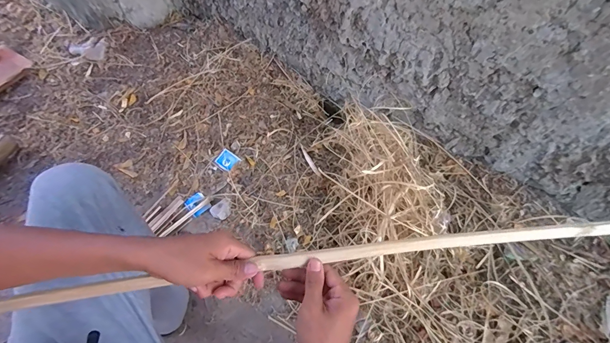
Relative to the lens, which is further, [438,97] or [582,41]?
[438,97]

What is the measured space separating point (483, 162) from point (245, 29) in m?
0.93

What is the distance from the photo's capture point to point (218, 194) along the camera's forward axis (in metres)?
1.01

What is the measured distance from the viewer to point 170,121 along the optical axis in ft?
3.58

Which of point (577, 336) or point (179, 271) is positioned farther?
point (577, 336)

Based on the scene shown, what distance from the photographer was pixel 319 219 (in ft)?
3.01

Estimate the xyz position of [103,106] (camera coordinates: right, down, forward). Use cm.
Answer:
(-68.6, -22.1, 110.5)

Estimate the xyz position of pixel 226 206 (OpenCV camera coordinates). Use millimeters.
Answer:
(-234, 104, 972)

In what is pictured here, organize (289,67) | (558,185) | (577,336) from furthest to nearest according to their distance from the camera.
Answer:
(289,67), (558,185), (577,336)

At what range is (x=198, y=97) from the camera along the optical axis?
112.1cm

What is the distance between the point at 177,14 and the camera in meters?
1.31

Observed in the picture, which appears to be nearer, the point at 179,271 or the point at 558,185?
the point at 179,271

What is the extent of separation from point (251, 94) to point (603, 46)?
3.054 feet

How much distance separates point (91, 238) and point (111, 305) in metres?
0.15

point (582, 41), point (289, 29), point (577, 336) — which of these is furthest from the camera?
point (289, 29)

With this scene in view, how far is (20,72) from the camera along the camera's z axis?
1.17 metres

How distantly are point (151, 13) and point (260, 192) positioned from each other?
0.84m

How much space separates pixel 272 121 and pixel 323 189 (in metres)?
0.30

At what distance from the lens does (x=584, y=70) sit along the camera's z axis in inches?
26.94

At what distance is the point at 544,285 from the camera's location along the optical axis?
0.84m

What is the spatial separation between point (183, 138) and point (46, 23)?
2.780 feet

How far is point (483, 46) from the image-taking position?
0.77m

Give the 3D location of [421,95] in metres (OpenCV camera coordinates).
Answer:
(0.341, -0.223, 0.956)
